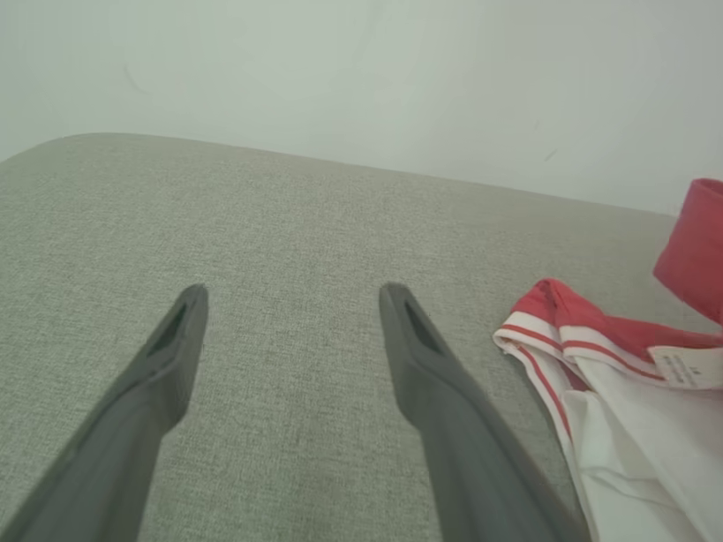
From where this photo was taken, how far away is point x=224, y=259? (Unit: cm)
26.5 cm.
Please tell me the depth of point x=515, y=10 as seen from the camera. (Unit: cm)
54.4 cm.
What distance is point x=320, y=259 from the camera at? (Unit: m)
0.282 m.
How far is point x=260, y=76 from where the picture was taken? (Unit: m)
0.570 m.
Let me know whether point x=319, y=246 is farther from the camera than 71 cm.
No.
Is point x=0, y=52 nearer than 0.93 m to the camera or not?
Yes.
